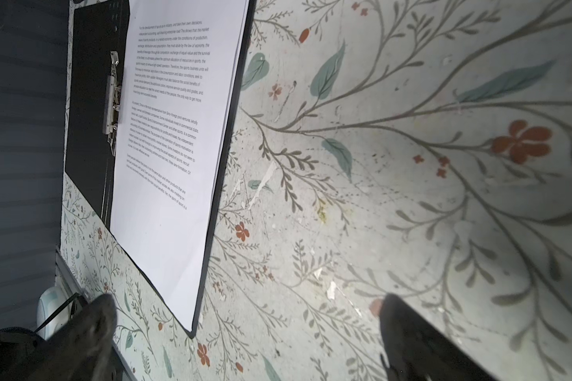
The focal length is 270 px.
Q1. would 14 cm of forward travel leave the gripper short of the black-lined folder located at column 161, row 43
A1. yes

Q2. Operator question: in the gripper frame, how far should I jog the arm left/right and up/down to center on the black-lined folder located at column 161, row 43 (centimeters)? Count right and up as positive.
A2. [-9.1, 6.2]

